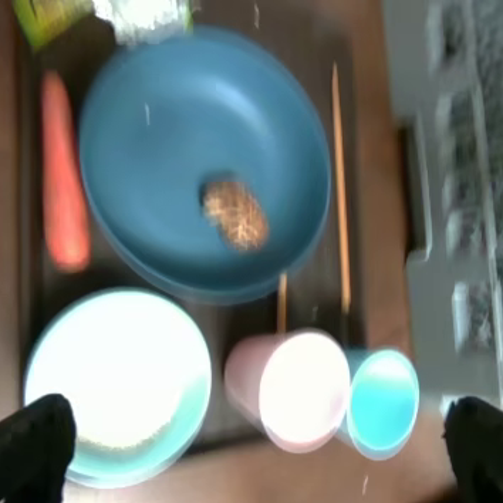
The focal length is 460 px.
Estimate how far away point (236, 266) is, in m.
0.380
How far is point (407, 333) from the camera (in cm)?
49.9
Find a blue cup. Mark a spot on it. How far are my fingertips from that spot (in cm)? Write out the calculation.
Where the fingertips would meet: at (260, 419), depth ≈ 9.5 cm
Blue cup: at (377, 426), depth ≈ 37.9 cm
Forward = object depth − fingertip depth = 37.9 − 9.5 = 28.4 cm
Right of the fingertips ≈ 9.3 cm
Down from the fingertips ≈ 10.7 cm
Straight-line distance = √(forward² + right² + down²) = √(28.4² + 9.3² + 10.7²) = 31.7 cm
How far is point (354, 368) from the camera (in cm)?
35.8
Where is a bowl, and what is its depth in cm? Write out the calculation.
Pixel: (121, 357)
Edges: (77, 303), (168, 467)
Span in pixels = √((168 − 77)² + (467 − 303)²) = 188 px
Actual span ≈ 12.7 cm
Distance = focal length × actual span ÷ span in pixels = 460 × 12.7 ÷ 188 = 31.1 cm
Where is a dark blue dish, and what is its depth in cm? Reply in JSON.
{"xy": [199, 115], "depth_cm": 38.8}
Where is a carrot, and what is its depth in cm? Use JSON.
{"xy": [64, 198], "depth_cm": 30.9}
